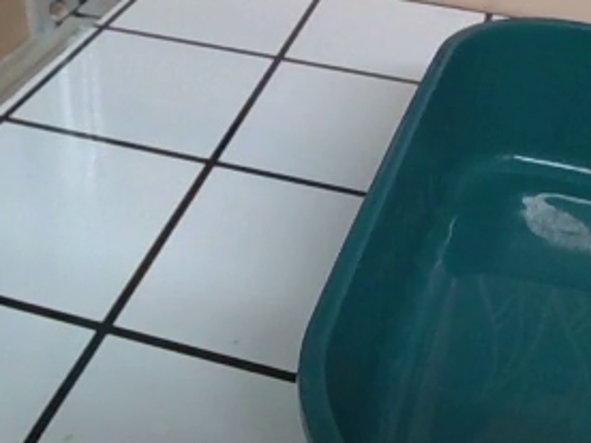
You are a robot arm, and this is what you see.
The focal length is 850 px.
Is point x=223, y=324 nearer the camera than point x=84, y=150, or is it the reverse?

point x=223, y=324

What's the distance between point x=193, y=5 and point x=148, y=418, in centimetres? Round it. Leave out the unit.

29

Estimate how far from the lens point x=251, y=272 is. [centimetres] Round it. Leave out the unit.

30

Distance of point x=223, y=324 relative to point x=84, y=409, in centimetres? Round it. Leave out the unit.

5

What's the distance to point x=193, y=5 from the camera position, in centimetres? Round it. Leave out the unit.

48

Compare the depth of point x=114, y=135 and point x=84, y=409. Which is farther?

point x=114, y=135

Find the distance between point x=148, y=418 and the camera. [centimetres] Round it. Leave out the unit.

25

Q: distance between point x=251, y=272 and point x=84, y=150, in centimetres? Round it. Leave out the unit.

10

